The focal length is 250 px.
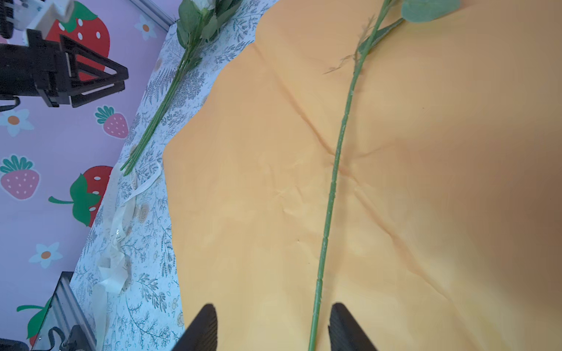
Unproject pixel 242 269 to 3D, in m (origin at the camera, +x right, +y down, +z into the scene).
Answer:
(-0.046, 0.106, 0.294)

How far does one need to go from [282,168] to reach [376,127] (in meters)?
0.114

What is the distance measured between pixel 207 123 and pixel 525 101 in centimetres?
39.7

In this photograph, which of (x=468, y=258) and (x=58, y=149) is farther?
(x=58, y=149)

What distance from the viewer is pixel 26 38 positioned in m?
0.271

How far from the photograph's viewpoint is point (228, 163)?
36.9 cm

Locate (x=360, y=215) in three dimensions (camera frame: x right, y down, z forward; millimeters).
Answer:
(74, 35, 233)

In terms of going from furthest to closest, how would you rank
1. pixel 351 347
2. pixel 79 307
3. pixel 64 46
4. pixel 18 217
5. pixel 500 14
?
pixel 18 217, pixel 79 307, pixel 64 46, pixel 500 14, pixel 351 347

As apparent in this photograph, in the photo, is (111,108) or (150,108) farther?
(111,108)

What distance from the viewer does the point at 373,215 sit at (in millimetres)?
227

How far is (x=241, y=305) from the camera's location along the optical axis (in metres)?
0.281

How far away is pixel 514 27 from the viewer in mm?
208

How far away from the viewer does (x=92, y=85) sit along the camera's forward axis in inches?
12.71

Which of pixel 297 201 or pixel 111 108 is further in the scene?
pixel 111 108

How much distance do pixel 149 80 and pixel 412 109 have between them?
69.7 cm

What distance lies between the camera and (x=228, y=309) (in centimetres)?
29.0

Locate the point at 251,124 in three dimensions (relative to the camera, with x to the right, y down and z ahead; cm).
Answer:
(-4.4, -7.0, 36.5)

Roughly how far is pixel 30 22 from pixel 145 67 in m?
0.494

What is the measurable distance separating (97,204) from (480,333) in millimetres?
829

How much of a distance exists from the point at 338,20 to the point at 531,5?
7.30 inches

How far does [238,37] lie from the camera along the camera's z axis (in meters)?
0.468

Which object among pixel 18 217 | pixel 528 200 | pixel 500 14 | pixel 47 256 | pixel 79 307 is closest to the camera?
pixel 528 200

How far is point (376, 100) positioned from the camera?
0.260 meters
